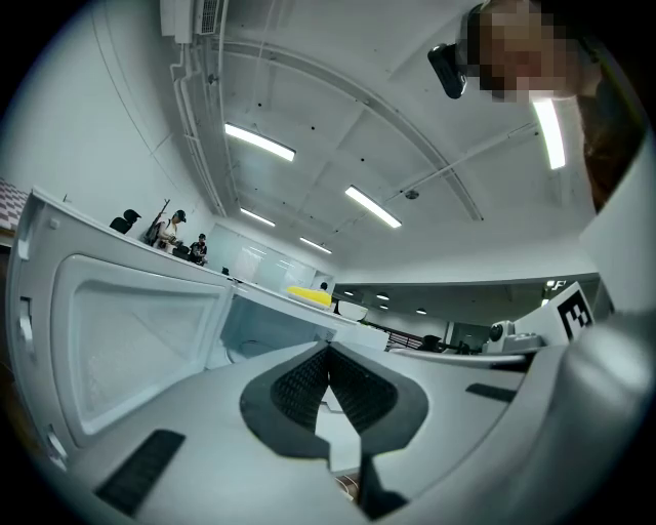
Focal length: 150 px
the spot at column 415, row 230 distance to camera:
363 centimetres
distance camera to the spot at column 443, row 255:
287 centimetres
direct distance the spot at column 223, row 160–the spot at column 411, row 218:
484 centimetres
